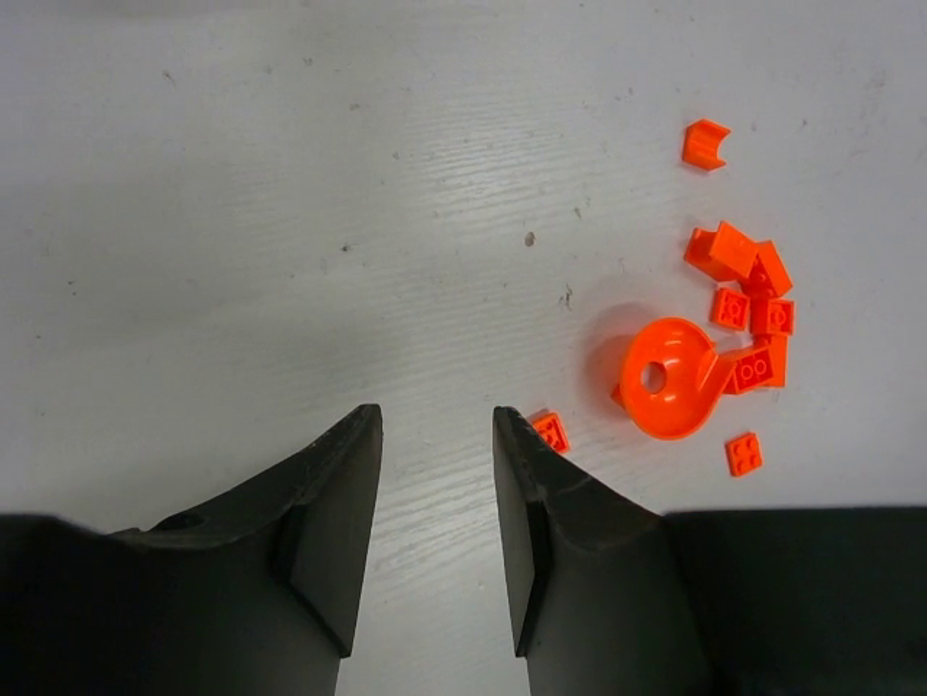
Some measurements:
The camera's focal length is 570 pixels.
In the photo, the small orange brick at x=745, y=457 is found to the right of the gripper.
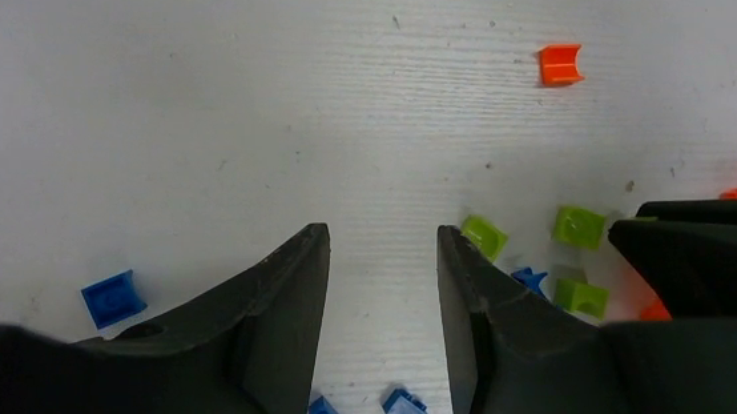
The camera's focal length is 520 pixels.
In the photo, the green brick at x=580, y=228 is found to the right of the gripper.
